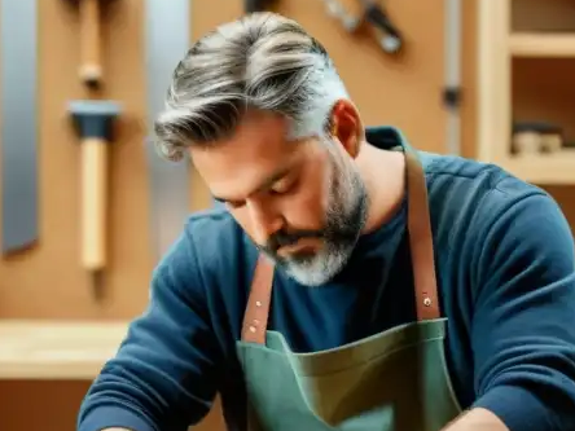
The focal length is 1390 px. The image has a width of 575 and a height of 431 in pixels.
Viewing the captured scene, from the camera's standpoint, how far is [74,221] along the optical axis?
161 inches

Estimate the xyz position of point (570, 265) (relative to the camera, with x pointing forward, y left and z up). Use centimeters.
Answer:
(187, -38, -7)

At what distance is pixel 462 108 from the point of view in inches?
157

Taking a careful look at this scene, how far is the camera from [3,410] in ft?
13.5

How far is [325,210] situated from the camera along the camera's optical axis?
6.04 feet

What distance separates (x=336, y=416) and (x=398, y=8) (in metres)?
2.22

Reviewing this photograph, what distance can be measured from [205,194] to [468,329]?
218 centimetres

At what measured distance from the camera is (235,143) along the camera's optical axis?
5.73 feet

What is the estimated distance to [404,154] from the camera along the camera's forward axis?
2033mm

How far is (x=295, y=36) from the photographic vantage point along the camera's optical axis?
179 centimetres

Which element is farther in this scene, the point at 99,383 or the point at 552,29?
the point at 552,29

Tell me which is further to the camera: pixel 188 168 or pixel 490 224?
pixel 188 168

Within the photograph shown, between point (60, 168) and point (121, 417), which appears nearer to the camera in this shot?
point (121, 417)

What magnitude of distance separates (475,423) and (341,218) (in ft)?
1.12

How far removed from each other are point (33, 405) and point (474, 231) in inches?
96.8

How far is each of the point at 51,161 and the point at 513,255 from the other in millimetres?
2449

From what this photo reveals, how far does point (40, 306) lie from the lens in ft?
13.5

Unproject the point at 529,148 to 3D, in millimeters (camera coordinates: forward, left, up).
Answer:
(3684, -641, 179)

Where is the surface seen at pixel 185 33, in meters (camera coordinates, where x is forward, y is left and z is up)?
(4.03, 0.29, 0.52)

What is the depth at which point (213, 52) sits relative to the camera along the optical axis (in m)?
1.77

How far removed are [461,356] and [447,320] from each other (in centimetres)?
6
